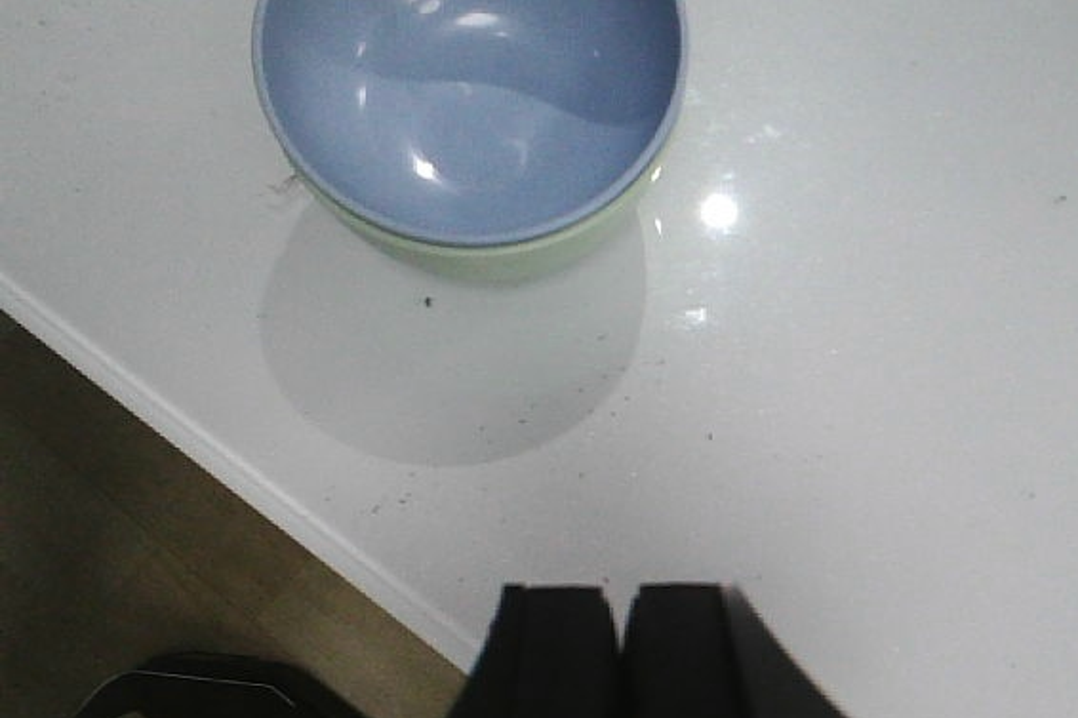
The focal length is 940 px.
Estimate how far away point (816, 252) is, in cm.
35.6
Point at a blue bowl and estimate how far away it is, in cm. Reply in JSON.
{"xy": [459, 105], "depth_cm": 35.8}
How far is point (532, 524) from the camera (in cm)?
31.7
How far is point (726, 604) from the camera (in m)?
0.106
